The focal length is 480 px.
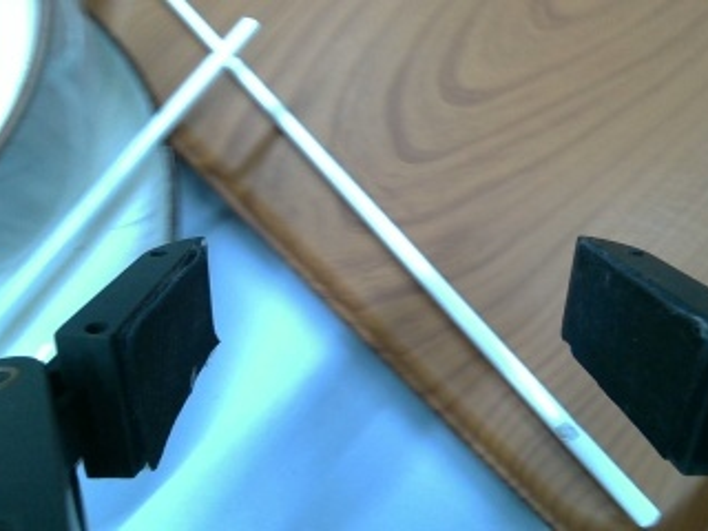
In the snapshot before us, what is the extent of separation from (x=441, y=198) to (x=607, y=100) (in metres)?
0.070

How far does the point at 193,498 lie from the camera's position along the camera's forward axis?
0.145 meters

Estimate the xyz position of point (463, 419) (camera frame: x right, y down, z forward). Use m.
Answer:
(0.033, 0.047, 0.145)

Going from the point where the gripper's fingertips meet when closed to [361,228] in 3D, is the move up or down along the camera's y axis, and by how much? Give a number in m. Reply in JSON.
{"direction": "up", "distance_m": 0.019}

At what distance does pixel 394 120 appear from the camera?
164mm

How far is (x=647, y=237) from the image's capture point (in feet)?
0.518

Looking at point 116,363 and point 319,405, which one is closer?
point 116,363

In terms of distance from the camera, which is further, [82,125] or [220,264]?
[220,264]

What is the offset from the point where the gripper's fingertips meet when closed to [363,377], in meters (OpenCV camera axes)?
(-0.007, 0.028, 0.039)

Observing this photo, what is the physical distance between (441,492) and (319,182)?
0.344 ft

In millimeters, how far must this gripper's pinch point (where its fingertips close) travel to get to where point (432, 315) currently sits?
43

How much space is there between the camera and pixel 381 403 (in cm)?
15.1

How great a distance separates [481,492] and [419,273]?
0.070 m

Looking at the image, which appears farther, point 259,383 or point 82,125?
point 259,383

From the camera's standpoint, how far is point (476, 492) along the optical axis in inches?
5.76

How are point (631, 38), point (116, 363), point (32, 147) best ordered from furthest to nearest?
point (631, 38) > point (32, 147) > point (116, 363)

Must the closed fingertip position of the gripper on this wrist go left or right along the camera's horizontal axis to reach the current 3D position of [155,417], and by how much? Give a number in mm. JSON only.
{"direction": "left", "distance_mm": 42}

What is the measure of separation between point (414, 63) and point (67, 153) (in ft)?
0.373

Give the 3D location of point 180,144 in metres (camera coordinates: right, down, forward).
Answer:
(-0.056, -0.039, 0.154)

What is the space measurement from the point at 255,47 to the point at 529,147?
0.333 feet

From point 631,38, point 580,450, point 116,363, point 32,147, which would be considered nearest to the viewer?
point 116,363

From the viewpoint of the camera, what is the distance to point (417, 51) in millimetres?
168

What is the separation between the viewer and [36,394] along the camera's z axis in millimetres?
62

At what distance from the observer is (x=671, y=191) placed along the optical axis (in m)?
0.161

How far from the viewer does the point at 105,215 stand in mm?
152

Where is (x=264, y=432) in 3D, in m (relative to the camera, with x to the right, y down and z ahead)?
(-0.028, 0.052, 0.149)

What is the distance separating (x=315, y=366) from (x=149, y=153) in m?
0.081
